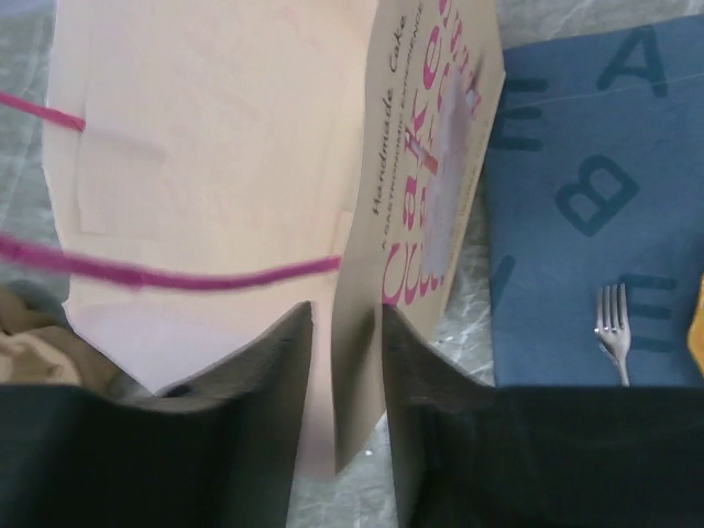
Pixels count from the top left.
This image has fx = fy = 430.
Operator: camera to pixel 212,409 longer than camera to pixel 562,281? Return JSON.
Robot: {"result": false}
Operator: Between pixel 364,480 and pixel 111,461, which is at greater depth? Return JSON.
Robot: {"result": "pixel 364,480"}
Operator: How far does the camera sit from pixel 669,52? (Unit: centimeters) No need to be exact. Return JSON.
Robot: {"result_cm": 33}
Operator: Which is at less depth: pixel 543,37 or pixel 35,227? Return JSON.
Robot: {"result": "pixel 543,37"}
